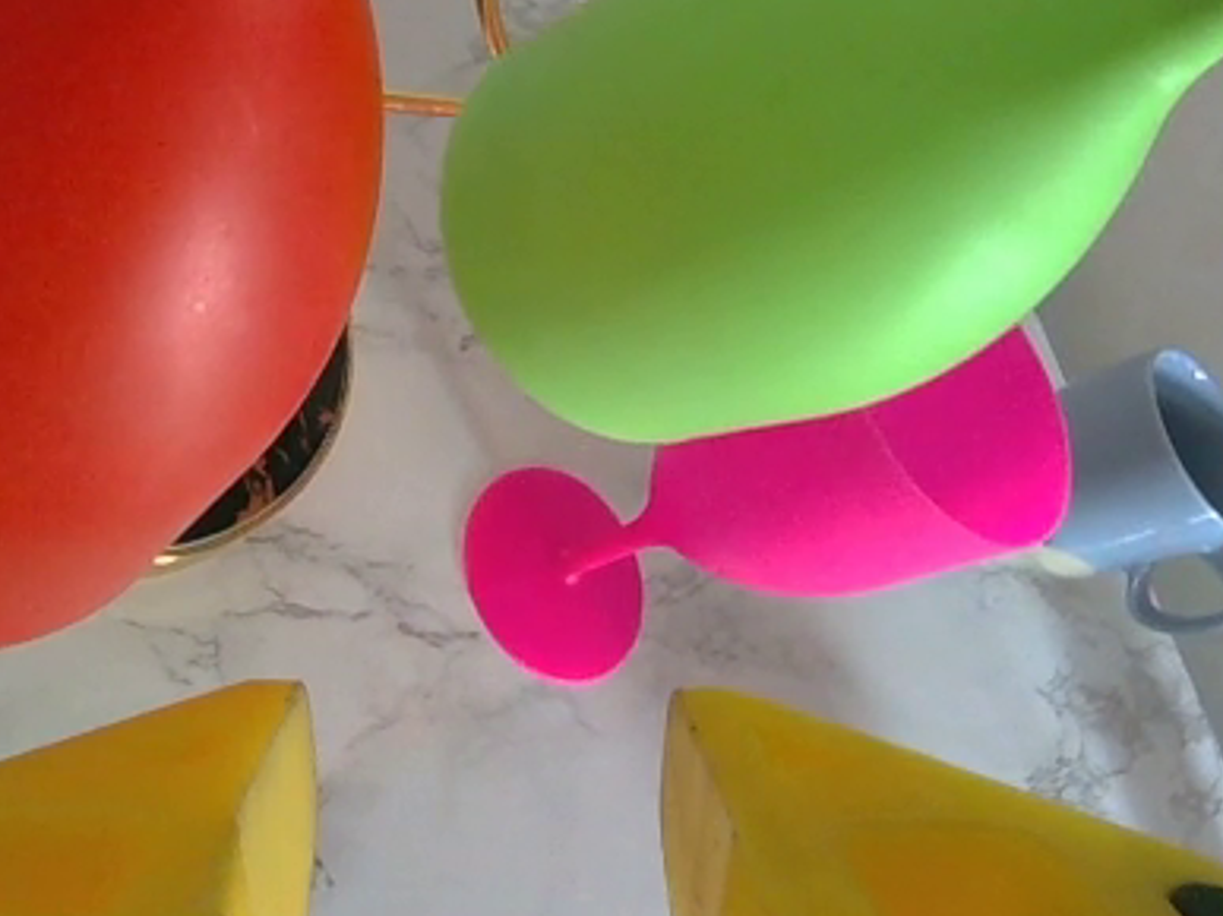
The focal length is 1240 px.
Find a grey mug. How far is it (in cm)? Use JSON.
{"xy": [1164, 456], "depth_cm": 51.8}
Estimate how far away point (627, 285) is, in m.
0.182
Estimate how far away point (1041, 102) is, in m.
0.140
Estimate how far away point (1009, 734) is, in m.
0.531
